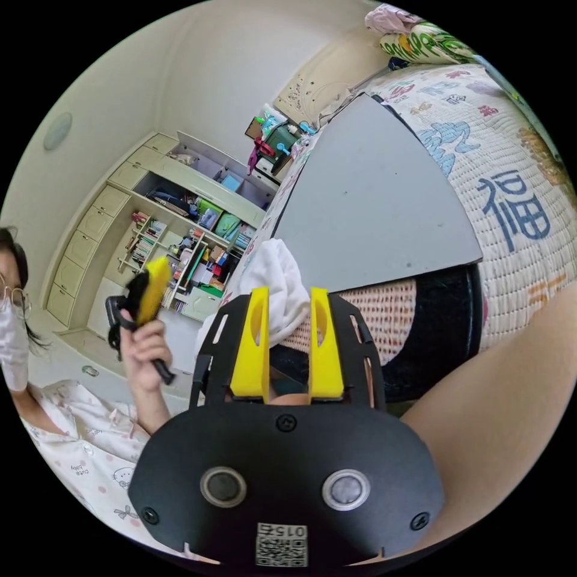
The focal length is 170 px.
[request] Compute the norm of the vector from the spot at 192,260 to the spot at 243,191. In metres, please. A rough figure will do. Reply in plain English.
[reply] From the spot at 192,260 to the spot at 243,191 it is 1.8m.
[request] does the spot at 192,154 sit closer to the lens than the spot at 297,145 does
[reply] No.
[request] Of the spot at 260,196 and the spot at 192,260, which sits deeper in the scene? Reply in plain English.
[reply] Comparing the spot at 260,196 with the spot at 192,260, the object at greater depth is the spot at 260,196.
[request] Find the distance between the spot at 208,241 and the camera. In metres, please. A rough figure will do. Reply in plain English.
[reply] The z-distance from the camera to the spot at 208,241 is 2.8m.
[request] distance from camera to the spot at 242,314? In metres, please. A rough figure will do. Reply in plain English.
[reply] The image puts the spot at 242,314 at a depth of 0.1m.
